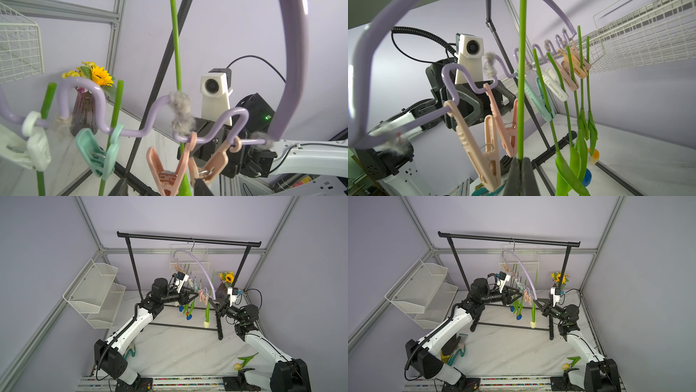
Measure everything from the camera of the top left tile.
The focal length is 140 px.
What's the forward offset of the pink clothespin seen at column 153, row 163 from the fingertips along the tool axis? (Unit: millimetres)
25
